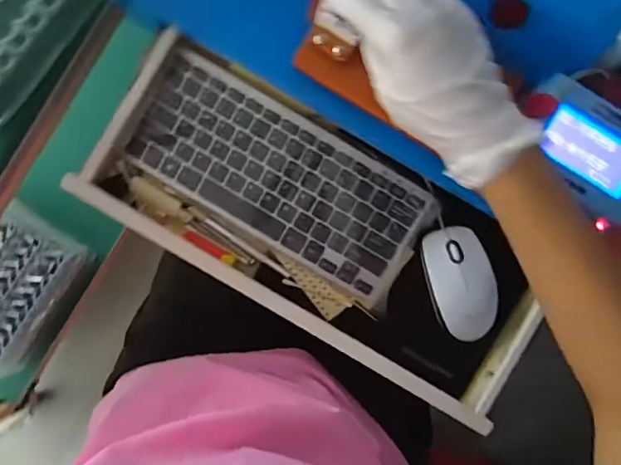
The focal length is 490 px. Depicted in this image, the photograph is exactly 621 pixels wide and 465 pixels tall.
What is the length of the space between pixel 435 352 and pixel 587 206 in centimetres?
19.5

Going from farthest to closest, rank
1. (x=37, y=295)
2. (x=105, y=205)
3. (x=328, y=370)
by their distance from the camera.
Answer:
(x=37, y=295)
(x=328, y=370)
(x=105, y=205)

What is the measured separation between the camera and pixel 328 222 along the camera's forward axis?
1.518 ft

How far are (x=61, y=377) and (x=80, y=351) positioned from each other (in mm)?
61

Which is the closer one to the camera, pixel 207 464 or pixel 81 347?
pixel 207 464

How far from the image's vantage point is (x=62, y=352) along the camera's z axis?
39.61 inches

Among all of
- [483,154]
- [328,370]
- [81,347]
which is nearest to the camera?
[483,154]

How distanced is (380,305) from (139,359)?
25.5cm

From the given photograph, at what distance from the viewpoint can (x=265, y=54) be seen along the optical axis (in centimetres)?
45.3

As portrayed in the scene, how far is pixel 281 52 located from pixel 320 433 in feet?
1.115

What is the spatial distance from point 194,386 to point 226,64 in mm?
297

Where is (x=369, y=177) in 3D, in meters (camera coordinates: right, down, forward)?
(0.055, -0.052, 0.458)

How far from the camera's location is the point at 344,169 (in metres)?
0.458

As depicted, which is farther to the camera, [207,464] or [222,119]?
[222,119]

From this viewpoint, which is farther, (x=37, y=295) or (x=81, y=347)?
(x=81, y=347)

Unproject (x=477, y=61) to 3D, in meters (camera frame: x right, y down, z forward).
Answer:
(0.102, -0.104, 0.298)

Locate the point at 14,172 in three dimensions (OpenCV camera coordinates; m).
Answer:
(-0.302, -0.061, 0.497)

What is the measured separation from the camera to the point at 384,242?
46.0 centimetres

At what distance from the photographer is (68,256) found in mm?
817

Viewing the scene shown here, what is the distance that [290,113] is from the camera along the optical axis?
1.500 feet

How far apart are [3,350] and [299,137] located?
2.150 feet

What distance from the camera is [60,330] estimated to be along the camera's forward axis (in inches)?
35.25

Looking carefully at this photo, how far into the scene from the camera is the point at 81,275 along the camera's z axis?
86.5 cm
